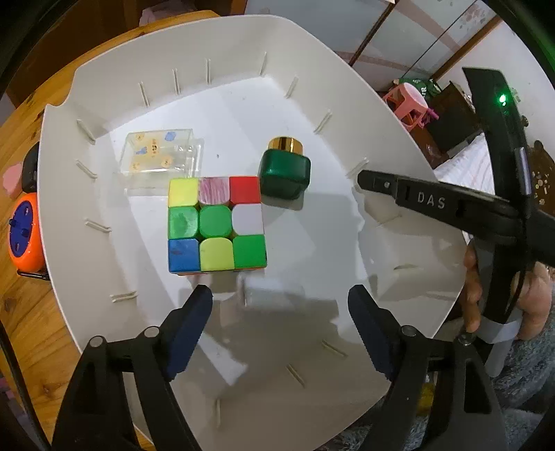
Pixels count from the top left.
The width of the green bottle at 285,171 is 3.8 centimetres.
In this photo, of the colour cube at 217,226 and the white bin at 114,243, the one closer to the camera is the colour cube.
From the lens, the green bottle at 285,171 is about 14.8 centimetres away.
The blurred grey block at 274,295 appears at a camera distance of 16.5 centimetres.
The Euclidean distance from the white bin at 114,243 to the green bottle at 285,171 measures 14.9 centimetres.
